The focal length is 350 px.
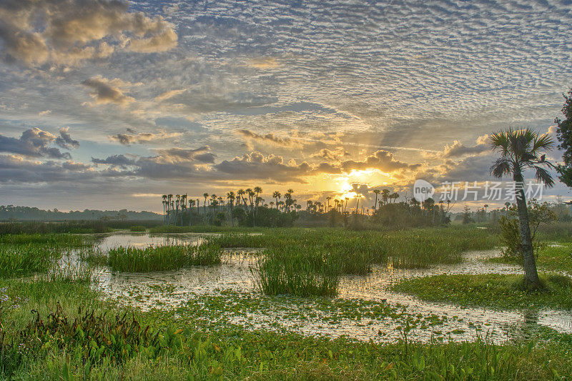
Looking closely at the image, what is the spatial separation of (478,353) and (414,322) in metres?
4.00

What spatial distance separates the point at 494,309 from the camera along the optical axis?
36.4ft

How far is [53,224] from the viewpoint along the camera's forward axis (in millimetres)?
52312

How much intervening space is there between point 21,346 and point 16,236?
35.2 metres

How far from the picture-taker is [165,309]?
1097cm

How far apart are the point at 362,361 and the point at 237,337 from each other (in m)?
3.22

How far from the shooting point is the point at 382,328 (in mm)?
9109

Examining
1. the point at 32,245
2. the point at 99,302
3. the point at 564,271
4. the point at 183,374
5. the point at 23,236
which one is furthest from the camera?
the point at 23,236

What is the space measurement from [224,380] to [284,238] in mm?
28800

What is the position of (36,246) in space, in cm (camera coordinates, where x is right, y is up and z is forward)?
(-1853, -414, 2588)

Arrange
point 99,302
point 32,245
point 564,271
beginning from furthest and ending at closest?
1. point 32,245
2. point 564,271
3. point 99,302

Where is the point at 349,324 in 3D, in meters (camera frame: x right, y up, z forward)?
(1.73, -3.64, 9.45)

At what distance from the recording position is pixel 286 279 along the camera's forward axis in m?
13.7

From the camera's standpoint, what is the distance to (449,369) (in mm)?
5219

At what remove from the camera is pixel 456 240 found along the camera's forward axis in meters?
30.3

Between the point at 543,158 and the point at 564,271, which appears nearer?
the point at 543,158

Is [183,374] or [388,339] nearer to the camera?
[183,374]

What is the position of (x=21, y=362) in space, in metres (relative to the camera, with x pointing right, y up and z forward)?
(-4.17, -2.70, 5.50)

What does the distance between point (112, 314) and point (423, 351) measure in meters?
6.96

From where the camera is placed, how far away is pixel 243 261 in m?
22.9

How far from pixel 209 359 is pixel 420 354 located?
3487 mm

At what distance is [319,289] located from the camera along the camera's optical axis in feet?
42.1

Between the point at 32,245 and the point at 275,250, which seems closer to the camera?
the point at 275,250
